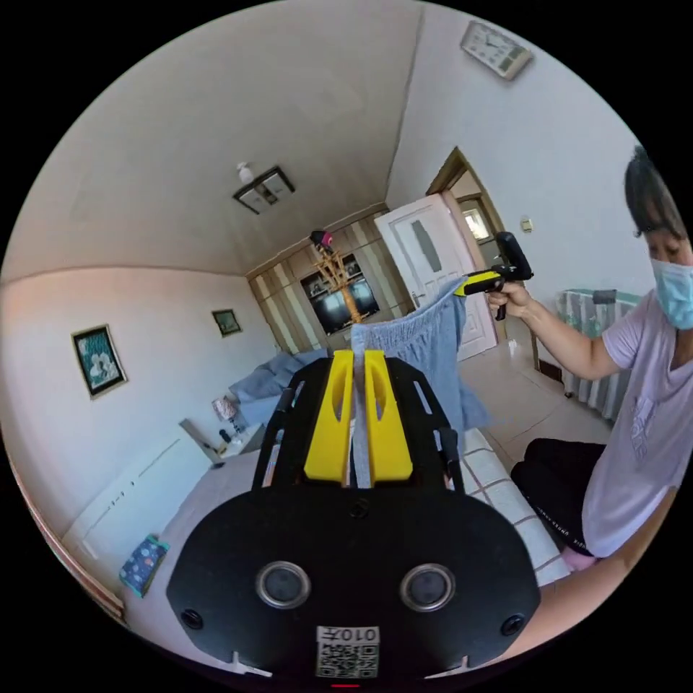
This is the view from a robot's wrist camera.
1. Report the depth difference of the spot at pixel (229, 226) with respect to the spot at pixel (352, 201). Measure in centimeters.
-102 centimetres
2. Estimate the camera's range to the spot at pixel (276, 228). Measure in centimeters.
316 centimetres
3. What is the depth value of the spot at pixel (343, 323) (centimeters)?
470 centimetres
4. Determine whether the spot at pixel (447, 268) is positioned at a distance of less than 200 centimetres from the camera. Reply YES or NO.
NO
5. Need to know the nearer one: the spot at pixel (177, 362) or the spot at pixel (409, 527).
The spot at pixel (409, 527)
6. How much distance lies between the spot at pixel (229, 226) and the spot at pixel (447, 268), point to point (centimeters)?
321 centimetres
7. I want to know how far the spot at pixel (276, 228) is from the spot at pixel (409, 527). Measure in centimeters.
412 centimetres
